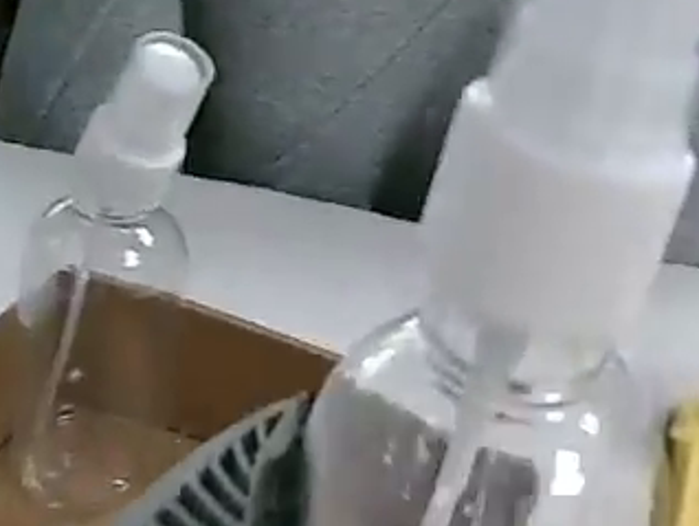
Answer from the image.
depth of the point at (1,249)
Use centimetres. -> I'd say 46.0 centimetres.
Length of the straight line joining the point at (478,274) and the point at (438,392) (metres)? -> Straight line: 0.016 metres.
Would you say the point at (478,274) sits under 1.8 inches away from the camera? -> No.
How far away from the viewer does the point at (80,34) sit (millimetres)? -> It's about 524 millimetres away.
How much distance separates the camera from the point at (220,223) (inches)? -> Maybe 19.7 inches.
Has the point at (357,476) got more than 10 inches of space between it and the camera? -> No.
